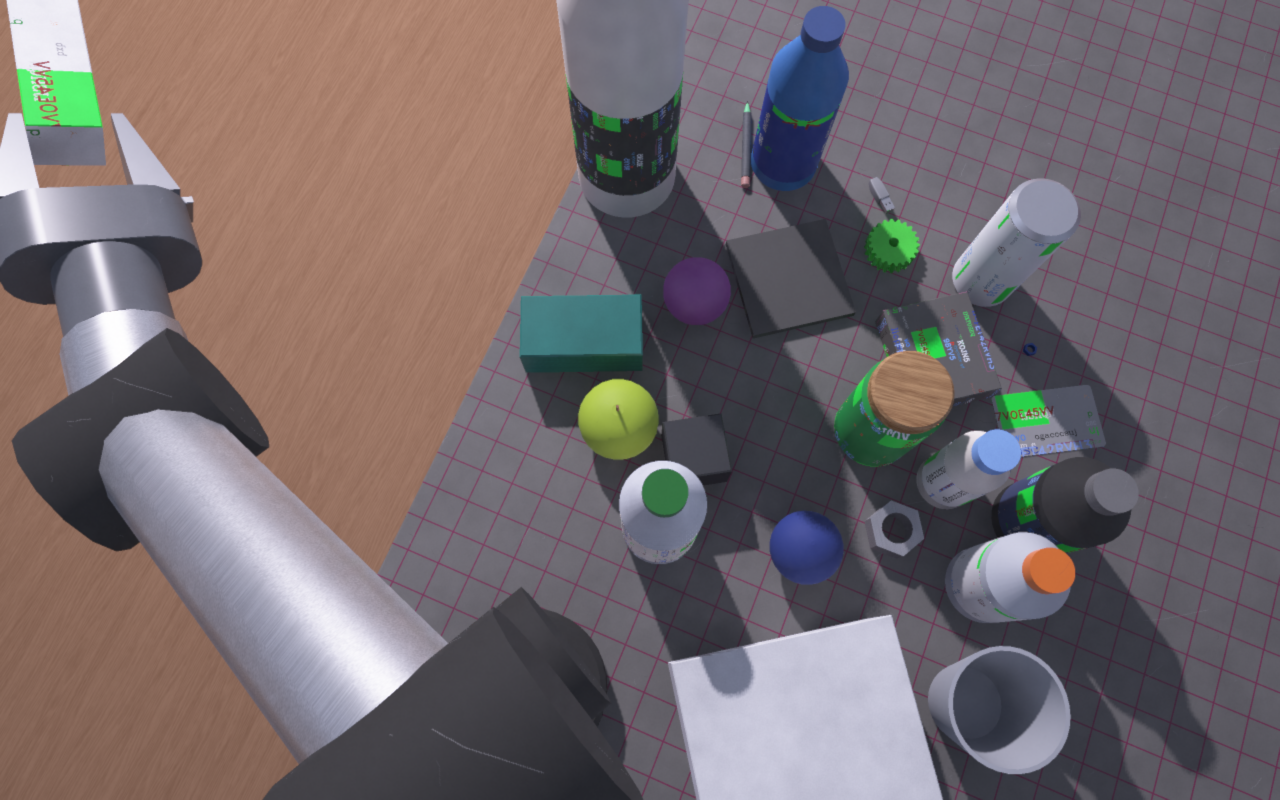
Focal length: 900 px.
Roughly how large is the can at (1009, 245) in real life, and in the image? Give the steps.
Real span ≈ 12.2 cm
Opposite edges: (964, 291), (1067, 188)
Span in pixels = √((1067 - 964)² + (291 - 188)²) = 146 px
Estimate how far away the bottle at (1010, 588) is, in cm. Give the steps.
Real span ≈ 5.8 cm
Opposite edges: (1005, 536), (1014, 620)
Span in pixels = √((1014 - 1005)² + (620 - 536)²) = 84 px
Depth = focal length × real span / span in pixels = 900 × 5.8 / 84 = 62.1 cm
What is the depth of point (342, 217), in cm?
180.5
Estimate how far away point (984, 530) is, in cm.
73.5
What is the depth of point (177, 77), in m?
1.892
